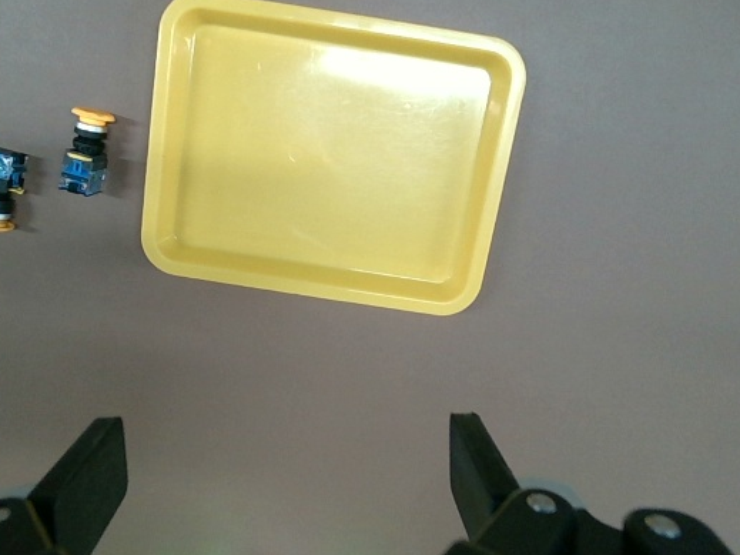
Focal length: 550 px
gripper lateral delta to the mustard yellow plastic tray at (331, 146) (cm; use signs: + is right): 2.2
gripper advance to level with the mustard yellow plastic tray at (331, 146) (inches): 15.1
